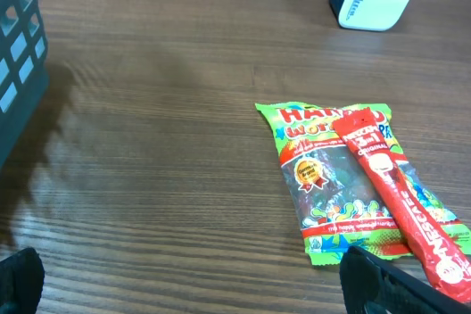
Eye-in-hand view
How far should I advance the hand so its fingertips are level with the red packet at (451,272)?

Roughly 70 mm ahead of the tips.

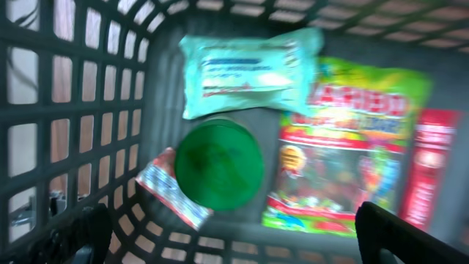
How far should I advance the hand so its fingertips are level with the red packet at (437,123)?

Roughly 155 mm ahead of the tips.

